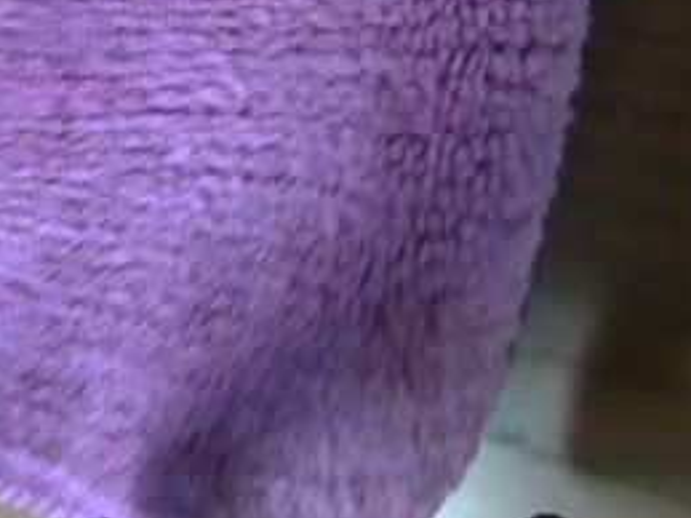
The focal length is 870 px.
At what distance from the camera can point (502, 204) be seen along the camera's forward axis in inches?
3.89

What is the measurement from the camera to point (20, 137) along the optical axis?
113mm

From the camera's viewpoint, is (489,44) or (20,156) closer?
(489,44)

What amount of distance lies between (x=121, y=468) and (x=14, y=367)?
2.1cm

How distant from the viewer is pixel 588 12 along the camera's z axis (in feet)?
0.30

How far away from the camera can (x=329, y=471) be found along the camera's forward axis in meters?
0.11

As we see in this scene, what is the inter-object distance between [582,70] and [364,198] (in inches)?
1.10

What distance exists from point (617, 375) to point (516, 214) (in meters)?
0.02

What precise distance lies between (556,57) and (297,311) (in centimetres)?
4.2

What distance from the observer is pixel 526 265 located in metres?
0.10

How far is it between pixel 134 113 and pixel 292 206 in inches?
0.92

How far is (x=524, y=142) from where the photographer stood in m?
0.10

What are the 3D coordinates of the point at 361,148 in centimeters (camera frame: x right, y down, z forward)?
(0.2, -1.3, 10.1)

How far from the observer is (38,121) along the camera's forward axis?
11.2 cm

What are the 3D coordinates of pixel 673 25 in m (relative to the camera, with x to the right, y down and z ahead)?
(0.034, -0.024, 0.091)

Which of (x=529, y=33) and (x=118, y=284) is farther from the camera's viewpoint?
(x=118, y=284)

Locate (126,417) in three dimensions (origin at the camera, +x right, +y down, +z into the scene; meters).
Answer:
(-0.030, 0.022, 0.117)

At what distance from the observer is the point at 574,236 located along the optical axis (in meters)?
0.10

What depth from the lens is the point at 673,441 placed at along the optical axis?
0.342 ft

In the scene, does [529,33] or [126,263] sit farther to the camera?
[126,263]
